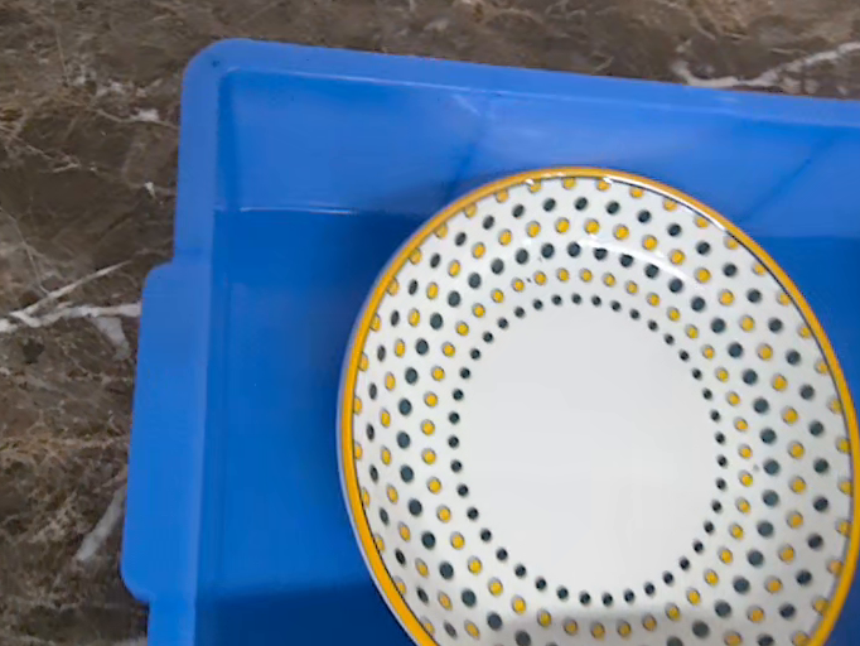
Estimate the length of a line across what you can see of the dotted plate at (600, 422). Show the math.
Physical span ~ 20.0 cm
Edge pixels: (347, 486), (855, 425)
Span in the image = sqrt((855 - 347)**2 + (486 - 425)**2) = 512 px
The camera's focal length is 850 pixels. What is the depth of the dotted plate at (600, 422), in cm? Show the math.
Distance = focal length * physical span / span in the image = 850 * 20.0 / 512 = 33.2 cm
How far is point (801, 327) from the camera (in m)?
0.349
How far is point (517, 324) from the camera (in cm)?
35.5
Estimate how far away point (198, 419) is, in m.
0.244
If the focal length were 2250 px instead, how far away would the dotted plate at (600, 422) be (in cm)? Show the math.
Distance = focal length * physical span / span in the image = 2250 * 20.0 / 512 = 87.9 cm
